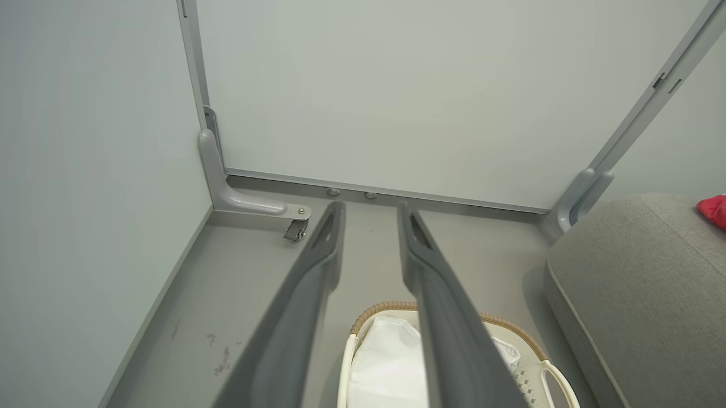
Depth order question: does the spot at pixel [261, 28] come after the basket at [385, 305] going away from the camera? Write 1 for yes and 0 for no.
1
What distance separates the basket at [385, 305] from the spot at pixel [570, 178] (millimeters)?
668 mm.
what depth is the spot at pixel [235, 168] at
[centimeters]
68.9 cm.
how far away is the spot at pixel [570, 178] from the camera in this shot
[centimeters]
74.6 cm.
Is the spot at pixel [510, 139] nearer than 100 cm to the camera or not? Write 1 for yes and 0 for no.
1
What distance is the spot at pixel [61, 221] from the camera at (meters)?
0.243 m.
